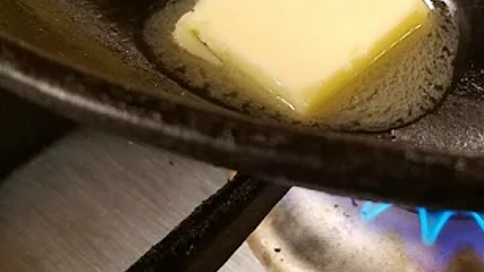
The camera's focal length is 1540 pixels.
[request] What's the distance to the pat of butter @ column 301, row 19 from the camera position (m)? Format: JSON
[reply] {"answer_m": 0.275}
